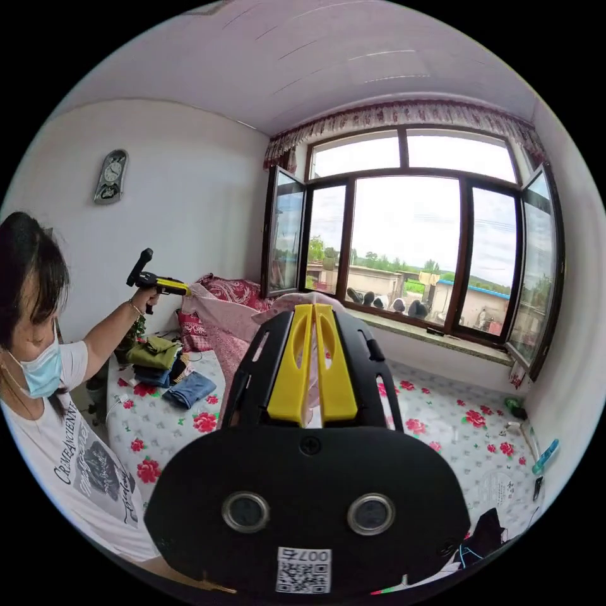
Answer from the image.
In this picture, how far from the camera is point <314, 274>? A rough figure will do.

6 ft

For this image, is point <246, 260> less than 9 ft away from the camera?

yep

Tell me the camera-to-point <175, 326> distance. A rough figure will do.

5 ft

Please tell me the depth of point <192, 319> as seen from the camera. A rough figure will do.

4 ft

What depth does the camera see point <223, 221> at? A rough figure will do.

5 ft

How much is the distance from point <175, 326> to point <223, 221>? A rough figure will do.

4 ft

